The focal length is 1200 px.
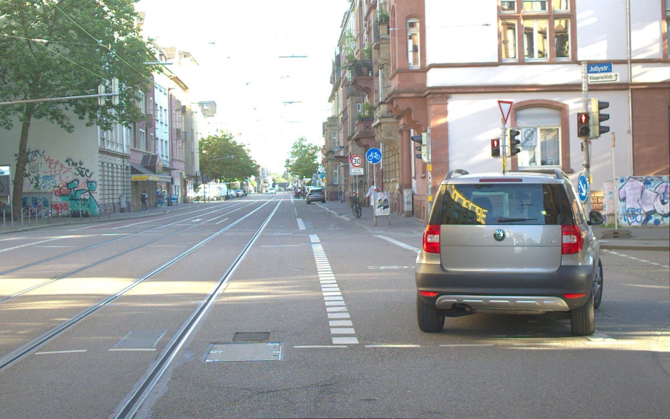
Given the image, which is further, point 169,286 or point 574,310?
point 169,286

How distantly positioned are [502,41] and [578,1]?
310 cm

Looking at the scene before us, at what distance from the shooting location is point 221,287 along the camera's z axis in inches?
736

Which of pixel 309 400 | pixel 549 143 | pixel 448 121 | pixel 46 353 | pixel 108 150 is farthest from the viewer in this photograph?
pixel 108 150

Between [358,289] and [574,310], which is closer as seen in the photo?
[574,310]

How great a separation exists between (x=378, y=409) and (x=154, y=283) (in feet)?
38.4

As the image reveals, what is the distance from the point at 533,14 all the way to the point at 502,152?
4.93 m

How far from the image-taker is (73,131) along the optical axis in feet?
253

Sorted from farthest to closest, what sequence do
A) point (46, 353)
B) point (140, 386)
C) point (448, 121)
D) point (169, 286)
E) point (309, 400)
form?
point (448, 121)
point (169, 286)
point (46, 353)
point (140, 386)
point (309, 400)

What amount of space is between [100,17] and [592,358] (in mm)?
58814

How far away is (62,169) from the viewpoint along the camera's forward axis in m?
77.3

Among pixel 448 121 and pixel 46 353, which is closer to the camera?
pixel 46 353

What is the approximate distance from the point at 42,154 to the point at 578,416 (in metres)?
72.1

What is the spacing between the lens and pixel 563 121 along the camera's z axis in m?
42.4

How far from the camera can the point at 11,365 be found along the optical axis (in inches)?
416

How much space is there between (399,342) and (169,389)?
319cm

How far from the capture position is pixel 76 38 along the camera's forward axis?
68.1 metres

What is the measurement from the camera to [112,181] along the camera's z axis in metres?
77.9

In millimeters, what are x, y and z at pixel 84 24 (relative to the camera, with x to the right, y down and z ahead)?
(-14248, -10303, 68575)

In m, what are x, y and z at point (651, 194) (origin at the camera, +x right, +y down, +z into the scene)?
(10.09, -0.33, 37.83)

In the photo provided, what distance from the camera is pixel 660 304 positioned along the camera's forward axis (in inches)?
599

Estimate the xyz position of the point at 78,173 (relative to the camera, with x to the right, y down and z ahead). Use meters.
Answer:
(-16.43, -2.06, 77.33)

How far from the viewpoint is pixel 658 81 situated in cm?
4202
